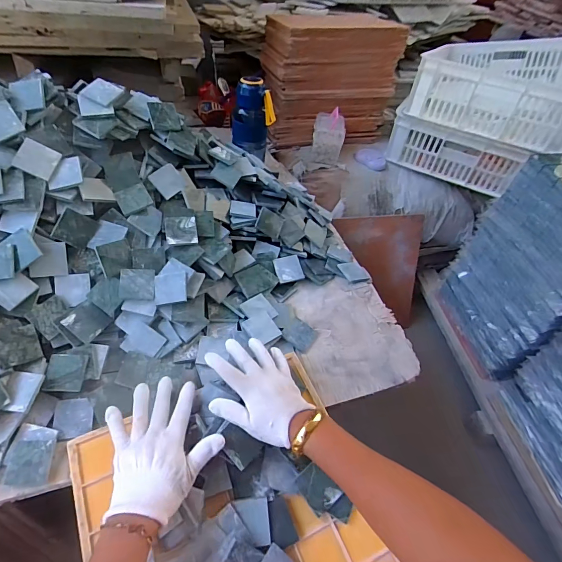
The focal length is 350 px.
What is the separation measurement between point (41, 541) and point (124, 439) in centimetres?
40.7

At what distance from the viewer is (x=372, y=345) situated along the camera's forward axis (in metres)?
0.596

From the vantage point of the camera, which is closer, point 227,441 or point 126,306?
point 227,441

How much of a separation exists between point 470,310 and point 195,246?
980 millimetres

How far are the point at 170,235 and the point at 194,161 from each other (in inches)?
6.87

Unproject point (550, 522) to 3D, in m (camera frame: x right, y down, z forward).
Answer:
(0.627, 0.563, 0.850)

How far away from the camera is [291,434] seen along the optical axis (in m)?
0.390

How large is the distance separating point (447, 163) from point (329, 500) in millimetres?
1011

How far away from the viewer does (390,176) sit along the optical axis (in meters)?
1.129

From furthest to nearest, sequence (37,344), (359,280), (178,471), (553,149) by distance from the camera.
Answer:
1. (553,149)
2. (359,280)
3. (37,344)
4. (178,471)

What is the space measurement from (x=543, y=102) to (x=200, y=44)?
0.882m

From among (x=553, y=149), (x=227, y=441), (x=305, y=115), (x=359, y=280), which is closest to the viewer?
(x=227, y=441)

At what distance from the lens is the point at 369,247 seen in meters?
1.115

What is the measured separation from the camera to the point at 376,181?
1.112m

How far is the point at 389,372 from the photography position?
22.27 inches

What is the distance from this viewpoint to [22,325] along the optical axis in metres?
0.488

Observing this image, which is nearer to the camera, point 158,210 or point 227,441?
point 227,441

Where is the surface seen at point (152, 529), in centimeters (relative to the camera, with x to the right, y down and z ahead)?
(-12.1, 23.4, 32.5)

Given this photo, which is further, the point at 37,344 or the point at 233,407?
the point at 37,344

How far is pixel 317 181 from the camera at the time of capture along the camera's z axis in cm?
104.7

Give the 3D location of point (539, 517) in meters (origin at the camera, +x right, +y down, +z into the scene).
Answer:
(0.614, 0.564, 0.868)

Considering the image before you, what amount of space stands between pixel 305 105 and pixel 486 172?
57.5cm

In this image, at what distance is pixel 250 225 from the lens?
66.7cm
